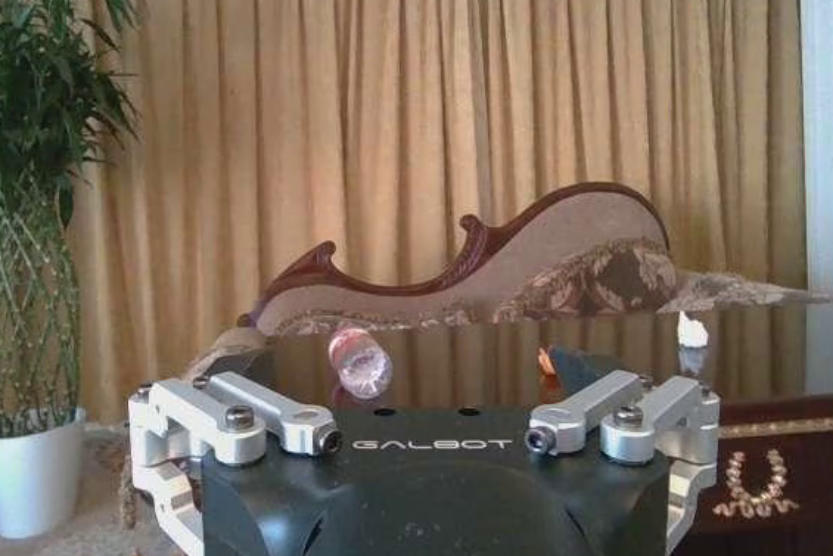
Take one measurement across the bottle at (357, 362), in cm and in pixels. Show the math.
Physical size ≈ 6.2 cm
Endpoints: (339, 380), (378, 345)
Apparent size = √((378 − 339)² + (380 − 345)²) = 52 px
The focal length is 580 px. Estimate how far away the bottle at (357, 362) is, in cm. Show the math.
Distance = focal length × physical size / apparent size = 580 × 6.2 / 52 = 69.2 cm
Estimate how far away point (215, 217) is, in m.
2.71
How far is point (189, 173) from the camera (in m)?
2.68
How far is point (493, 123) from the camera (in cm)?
284.0
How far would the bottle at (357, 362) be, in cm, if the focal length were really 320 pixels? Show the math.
Distance = focal length × physical size / apparent size = 320 × 6.2 / 52 = 38.2 cm
